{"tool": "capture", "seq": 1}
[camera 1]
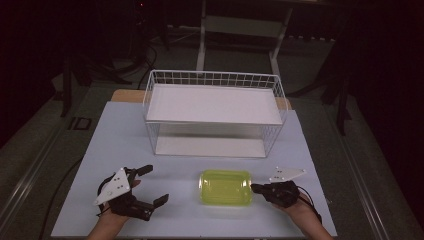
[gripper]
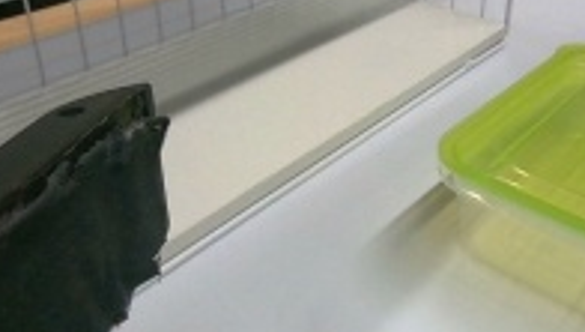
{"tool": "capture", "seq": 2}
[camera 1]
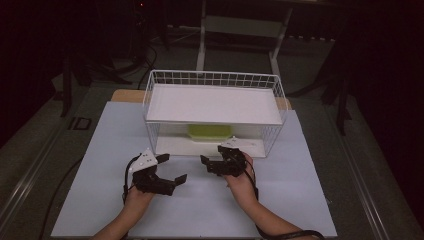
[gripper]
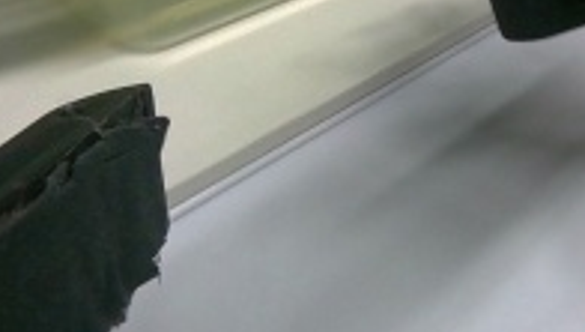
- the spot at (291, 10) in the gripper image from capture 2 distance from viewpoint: 277 millimeters
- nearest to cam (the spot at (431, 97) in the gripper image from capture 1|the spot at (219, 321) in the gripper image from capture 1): the spot at (219, 321) in the gripper image from capture 1
